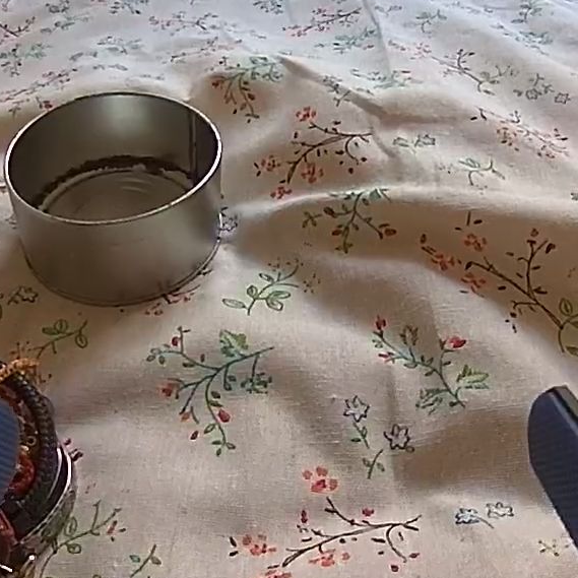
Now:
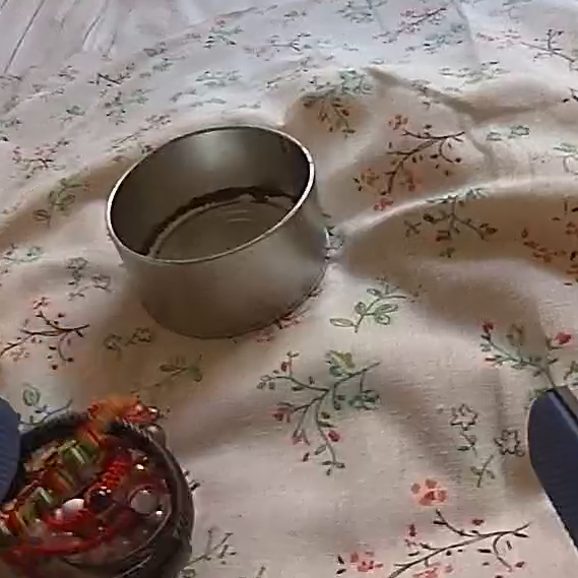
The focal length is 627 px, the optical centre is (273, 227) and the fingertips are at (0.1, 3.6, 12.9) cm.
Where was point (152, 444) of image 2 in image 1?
[41, 408]
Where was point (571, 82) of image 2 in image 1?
[479, 102]
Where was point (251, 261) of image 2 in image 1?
[150, 231]
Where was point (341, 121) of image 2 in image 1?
[246, 105]
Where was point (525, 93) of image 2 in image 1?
[436, 106]
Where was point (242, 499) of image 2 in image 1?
[130, 473]
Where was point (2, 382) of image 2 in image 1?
out of view
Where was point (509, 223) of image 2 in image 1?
[409, 227]
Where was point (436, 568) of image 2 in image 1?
[331, 554]
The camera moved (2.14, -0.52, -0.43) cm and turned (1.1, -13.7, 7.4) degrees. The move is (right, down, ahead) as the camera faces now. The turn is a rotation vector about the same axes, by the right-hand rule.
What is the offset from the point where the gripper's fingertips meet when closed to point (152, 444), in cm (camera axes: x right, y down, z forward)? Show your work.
Same point in image 1: (41, 408)
Lens distortion: too large to triangulate
Depth ≈ 21.1 cm
Right of the camera ≈ -4.3 cm
Down from the camera ≈ 7.7 cm
From the fingertips = (right, down, depth) - fingertips = (-4.3, 7.7, 21.1) - (0.1, 3.6, 12.9) = (-4.4, 4.1, 8.2) cm
Between the fingers? no
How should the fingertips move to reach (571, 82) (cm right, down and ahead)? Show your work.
Same point in image 1: (479, 102)
Lens distortion: too large to triangulate
Depth ≈ 30.2 cm
Right of the camera ≈ 16.0 cm
Down from the camera ≈ -7.7 cm
From the fingertips = (right, down, depth) - fingertips = (16.0, -7.7, 30.2) - (0.1, 3.6, 12.9) = (15.9, -11.3, 17.3) cm
Between the fingers? no
